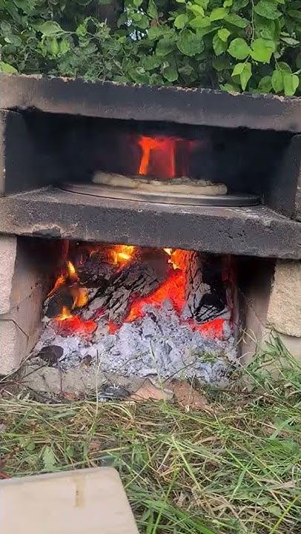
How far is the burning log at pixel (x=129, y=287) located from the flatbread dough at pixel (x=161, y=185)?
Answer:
25 cm
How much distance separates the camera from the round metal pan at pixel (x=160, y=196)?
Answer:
154 cm
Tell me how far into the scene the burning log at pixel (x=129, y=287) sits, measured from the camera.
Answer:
172 cm
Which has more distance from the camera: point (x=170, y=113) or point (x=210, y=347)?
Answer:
Point (x=210, y=347)
